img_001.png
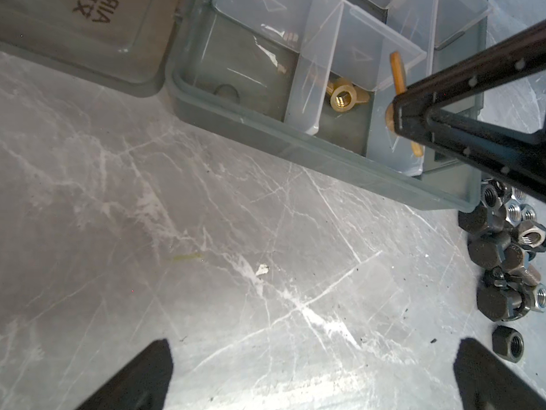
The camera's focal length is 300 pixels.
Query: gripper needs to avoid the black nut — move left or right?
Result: left
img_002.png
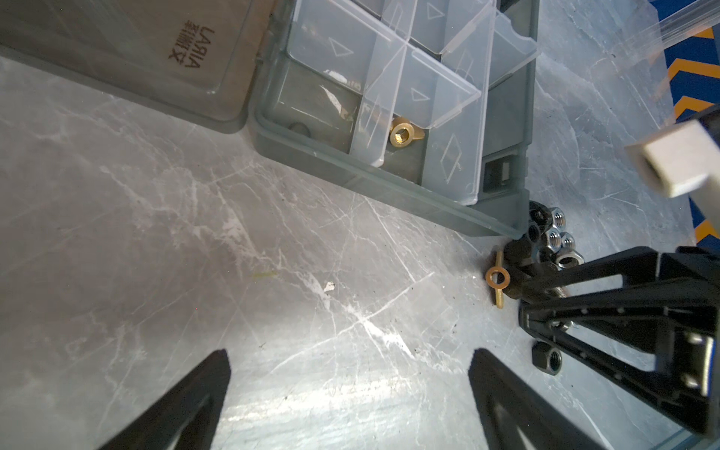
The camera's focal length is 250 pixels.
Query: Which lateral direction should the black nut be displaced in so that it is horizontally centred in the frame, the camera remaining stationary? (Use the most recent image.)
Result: left
